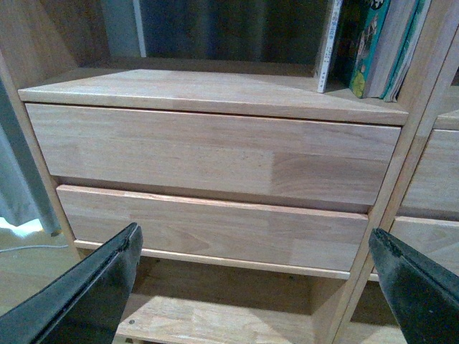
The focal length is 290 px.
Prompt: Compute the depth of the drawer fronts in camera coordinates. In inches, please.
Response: 16.9 inches

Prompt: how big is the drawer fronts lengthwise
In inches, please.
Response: 21.3 inches

